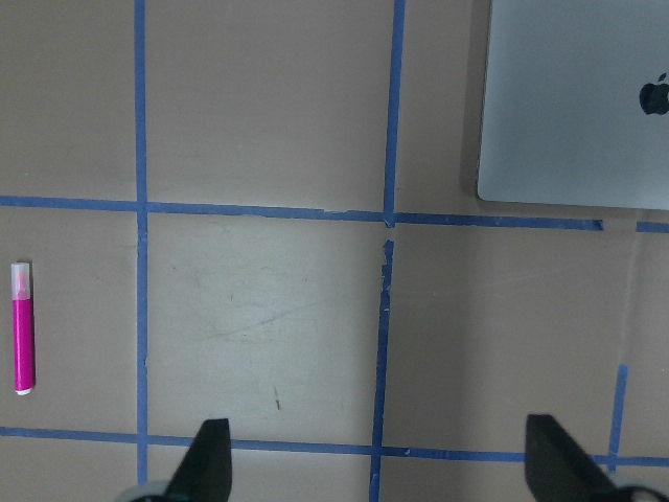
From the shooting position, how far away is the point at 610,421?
489 mm

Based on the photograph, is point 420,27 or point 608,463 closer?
point 420,27

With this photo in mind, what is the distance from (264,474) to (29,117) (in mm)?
423

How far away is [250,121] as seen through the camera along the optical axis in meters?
0.460

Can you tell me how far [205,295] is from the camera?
0.482m

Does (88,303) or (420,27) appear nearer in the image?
(420,27)

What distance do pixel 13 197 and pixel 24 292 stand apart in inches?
3.70

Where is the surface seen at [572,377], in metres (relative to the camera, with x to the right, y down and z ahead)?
(0.235, 0.124, 0.484)

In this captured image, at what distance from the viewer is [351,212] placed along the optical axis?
46.9 centimetres

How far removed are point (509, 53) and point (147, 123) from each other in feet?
1.126

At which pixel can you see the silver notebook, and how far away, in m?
(575, 98), 0.444 m

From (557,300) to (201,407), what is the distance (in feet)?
1.223

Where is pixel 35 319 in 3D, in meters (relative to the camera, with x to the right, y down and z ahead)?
(-0.305, 0.067, 0.487)

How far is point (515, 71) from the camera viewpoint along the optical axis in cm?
44.3

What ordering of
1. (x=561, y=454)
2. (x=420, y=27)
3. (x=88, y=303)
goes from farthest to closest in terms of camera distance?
(x=88, y=303)
(x=420, y=27)
(x=561, y=454)

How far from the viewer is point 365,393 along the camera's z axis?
49.1 cm

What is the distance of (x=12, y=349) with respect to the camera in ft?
1.614

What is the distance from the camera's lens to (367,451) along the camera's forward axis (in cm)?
49.8
